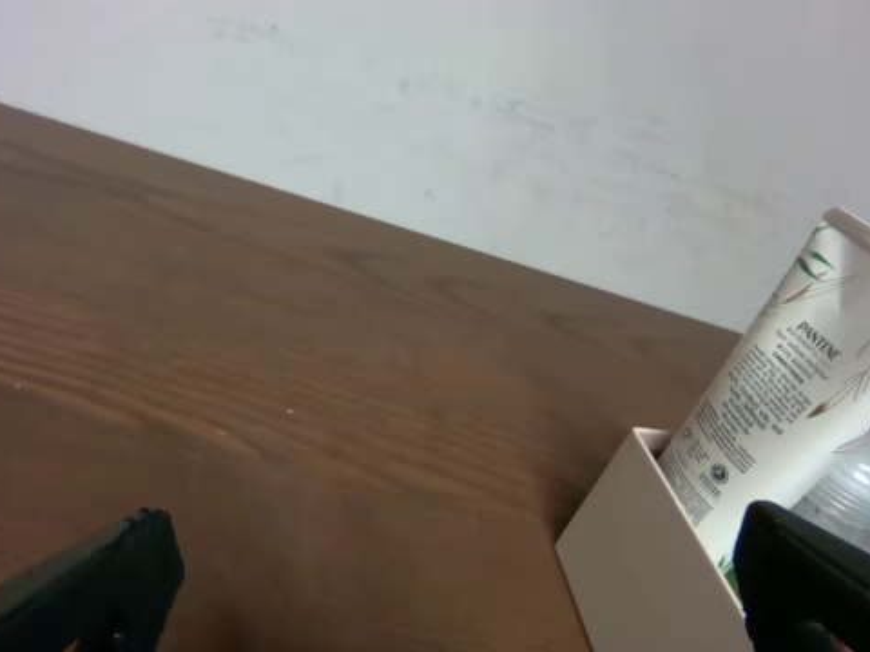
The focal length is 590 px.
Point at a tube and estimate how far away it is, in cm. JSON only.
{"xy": [867, 319], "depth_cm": 20.4}
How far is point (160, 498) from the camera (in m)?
0.274
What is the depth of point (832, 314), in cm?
21.5
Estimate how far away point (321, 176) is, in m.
0.594
